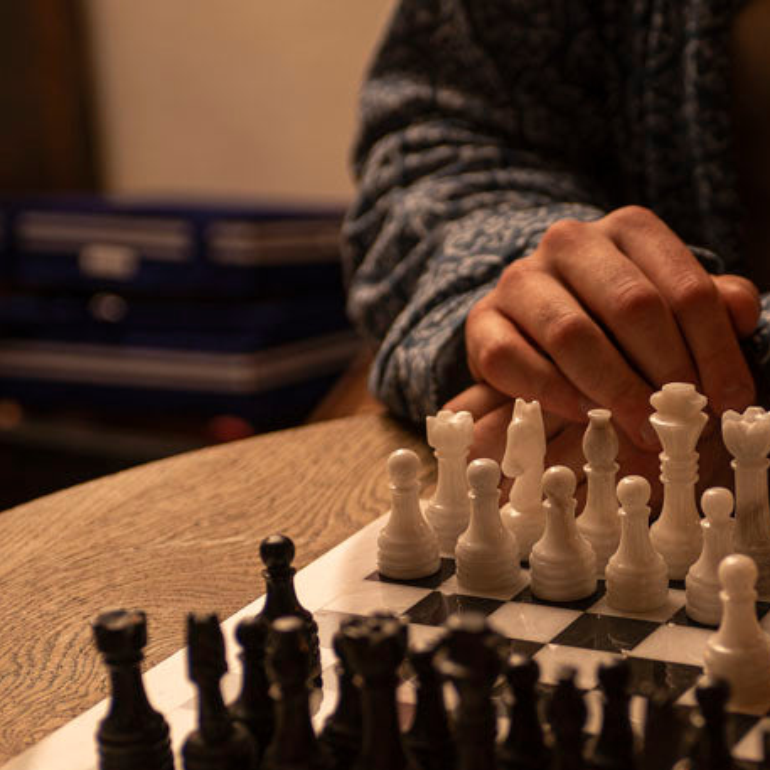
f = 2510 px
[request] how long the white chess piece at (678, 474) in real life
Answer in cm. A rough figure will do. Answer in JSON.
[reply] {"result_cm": 8}
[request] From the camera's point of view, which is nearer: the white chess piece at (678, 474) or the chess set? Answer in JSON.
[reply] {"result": "chess set"}
